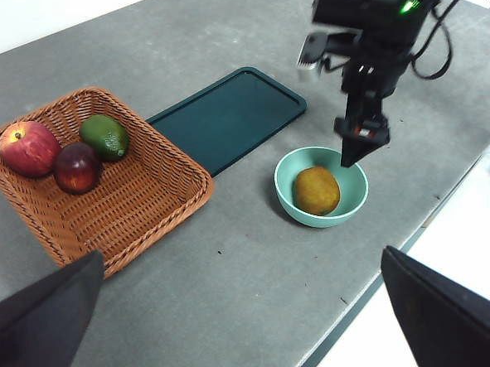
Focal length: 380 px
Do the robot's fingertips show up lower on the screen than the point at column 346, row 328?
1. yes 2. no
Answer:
2.
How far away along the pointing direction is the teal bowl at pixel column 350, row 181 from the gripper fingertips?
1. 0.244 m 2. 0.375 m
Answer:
2.
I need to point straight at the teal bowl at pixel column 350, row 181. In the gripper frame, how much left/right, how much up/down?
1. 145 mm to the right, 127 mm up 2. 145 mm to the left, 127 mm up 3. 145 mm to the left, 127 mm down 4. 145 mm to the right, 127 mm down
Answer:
4.
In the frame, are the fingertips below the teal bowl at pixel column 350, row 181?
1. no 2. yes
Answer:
2.
